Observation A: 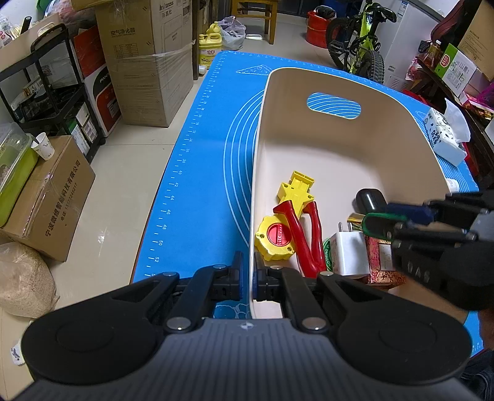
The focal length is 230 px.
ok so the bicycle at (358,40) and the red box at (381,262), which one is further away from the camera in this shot The bicycle.
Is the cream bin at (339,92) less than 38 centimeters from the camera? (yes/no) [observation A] yes
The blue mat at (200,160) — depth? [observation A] Its depth is about 30.4 centimeters.
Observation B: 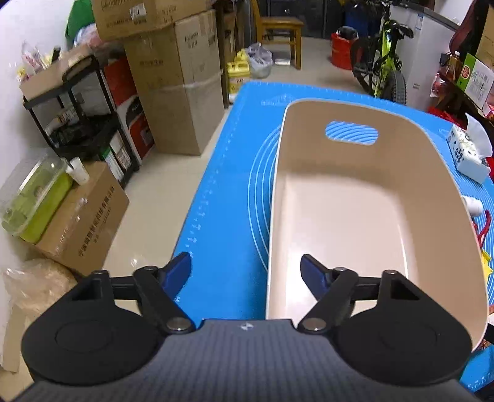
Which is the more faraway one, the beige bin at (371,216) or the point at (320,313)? The beige bin at (371,216) is the more distant one.
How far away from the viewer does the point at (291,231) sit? It's 28.6 centimeters away.
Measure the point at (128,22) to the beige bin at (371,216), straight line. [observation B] 82.6 centimeters
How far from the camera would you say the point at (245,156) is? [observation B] 37.7 centimeters.
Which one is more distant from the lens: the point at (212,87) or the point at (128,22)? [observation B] The point at (212,87), by depth.
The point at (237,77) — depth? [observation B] Around 127.4 centimeters.
